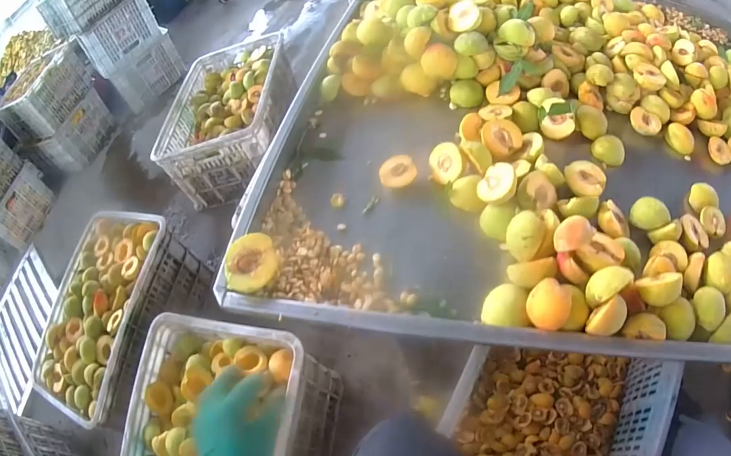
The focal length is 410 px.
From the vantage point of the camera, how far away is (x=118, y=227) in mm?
995

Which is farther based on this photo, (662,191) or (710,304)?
(662,191)

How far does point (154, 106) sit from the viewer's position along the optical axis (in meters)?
1.806

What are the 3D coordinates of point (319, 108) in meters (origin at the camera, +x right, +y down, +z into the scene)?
(-0.096, -0.240, 0.780)

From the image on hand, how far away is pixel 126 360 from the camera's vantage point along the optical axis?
786 millimetres

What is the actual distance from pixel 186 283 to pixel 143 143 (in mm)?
1086

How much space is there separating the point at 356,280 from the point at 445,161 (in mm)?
224

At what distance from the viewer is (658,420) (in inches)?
18.96

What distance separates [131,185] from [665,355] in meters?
1.843

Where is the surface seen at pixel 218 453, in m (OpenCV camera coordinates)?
(-0.144, 0.200, 0.314)

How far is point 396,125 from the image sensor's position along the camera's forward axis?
2.403ft

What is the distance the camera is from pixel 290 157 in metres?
0.709

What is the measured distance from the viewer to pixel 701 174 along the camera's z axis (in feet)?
1.918

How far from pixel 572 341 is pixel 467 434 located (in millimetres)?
387

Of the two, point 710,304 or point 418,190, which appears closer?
point 710,304

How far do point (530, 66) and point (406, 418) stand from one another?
0.646 meters

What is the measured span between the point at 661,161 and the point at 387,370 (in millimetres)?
743

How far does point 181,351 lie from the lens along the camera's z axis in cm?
76.2

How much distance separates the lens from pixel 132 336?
0.804 m

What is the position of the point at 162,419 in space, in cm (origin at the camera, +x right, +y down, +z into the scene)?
(-43.9, 37.2, 69.4)
